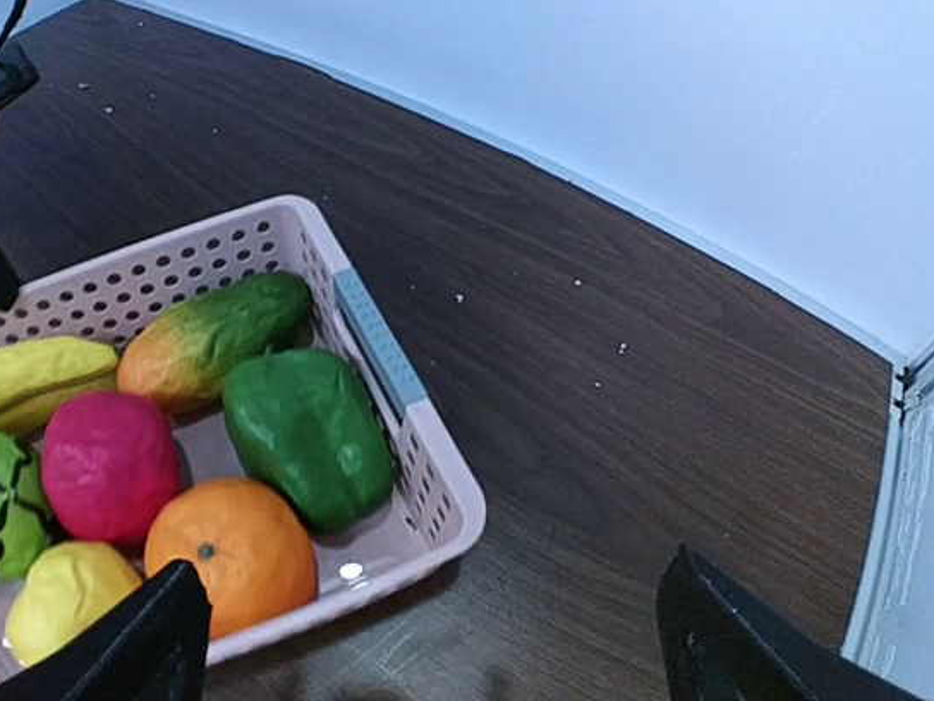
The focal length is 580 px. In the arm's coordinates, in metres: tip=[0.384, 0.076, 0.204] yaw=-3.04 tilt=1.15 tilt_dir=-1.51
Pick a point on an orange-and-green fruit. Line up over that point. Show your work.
Orange-and-green fruit: at (182, 356)
Spot straight below the gripper: (403, 672)
Offset right in the picture: about -0.115 m
Offset up in the picture: about 0.136 m
Picture right, in the arm's axes = (cos(yaw), sin(yaw)) = (cos(-3.04), sin(-3.04)) = (-0.995, -0.101)
Picture up, in the arm's axes = (-sin(yaw), cos(yaw)) = (0.101, -0.995)
Move = offset right * picture right + offset up * picture up = -0.115 * (-0.995, -0.101) + 0.136 * (0.101, -0.995) = (0.128, -0.124) m
Goal = tip + move = (0.384, 0.076) + (0.128, -0.124) = (0.512, -0.048) m
Length of the move = sqrt(0.128^2 + (-0.124)^2) = 0.178 m
Already lined up (within 0.02 m)? 0.178 >= 0.02, so no
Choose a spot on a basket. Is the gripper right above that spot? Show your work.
Basket: at (282, 229)
Spot straight below the gripper: (403, 672)
Offset right in the picture: about -0.073 m
Offset up in the picture: about 0.211 m
Picture right, in the arm's axes = (cos(yaw), sin(yaw)) = (cos(-3.04), sin(-3.04)) = (-0.995, -0.101)
Picture up, in the arm's axes = (-sin(yaw), cos(yaw)) = (0.101, -0.995)
Move = offset right * picture right + offset up * picture up = -0.073 * (-0.995, -0.101) + 0.211 * (0.101, -0.995) = (0.094, -0.203) m
Goal = tip + move = (0.384, 0.076) + (0.094, -0.203) = (0.478, -0.127) m
Length of the move = sqrt(0.094^2 + (-0.203)^2) = 0.224 m
Lined up (within 0.02 m)? 0.224 >= 0.02, so no
